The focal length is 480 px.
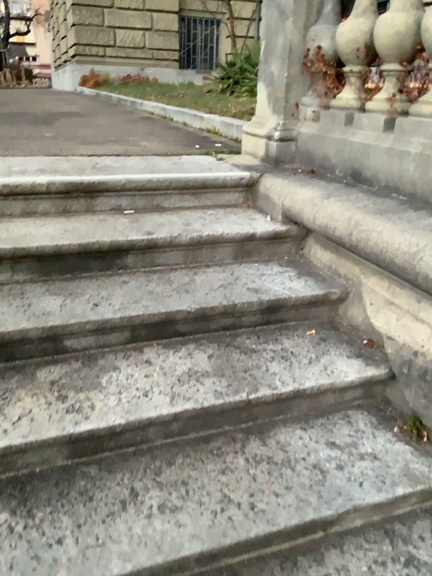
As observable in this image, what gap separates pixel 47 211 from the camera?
1890 millimetres

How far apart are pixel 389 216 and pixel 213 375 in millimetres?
737

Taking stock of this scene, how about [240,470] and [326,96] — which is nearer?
[240,470]

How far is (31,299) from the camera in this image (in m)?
1.56

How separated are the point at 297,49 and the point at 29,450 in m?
1.97

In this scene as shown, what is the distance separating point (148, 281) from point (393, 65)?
121cm

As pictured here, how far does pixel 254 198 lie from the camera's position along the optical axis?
7.09 ft

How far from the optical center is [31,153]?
9.19 ft

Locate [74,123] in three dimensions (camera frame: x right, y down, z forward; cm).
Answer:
(-119, -134, 403)

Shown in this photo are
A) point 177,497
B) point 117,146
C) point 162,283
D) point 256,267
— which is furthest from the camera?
point 117,146

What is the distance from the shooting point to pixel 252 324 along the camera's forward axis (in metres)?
1.68

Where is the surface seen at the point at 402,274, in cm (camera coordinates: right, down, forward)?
(54, -2, 137)

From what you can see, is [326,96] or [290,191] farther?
[326,96]

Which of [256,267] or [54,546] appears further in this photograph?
[256,267]

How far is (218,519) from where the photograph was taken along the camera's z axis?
3.74 ft

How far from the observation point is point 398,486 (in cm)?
126

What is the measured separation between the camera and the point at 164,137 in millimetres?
3410

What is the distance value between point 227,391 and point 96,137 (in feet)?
8.28

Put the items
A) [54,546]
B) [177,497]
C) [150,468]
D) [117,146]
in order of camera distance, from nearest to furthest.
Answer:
[54,546], [177,497], [150,468], [117,146]

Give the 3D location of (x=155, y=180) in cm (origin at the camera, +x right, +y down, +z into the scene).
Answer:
(-25, -43, 201)

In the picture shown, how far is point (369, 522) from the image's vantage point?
1.29 metres

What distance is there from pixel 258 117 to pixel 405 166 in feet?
3.54

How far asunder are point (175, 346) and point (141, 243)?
0.42 m
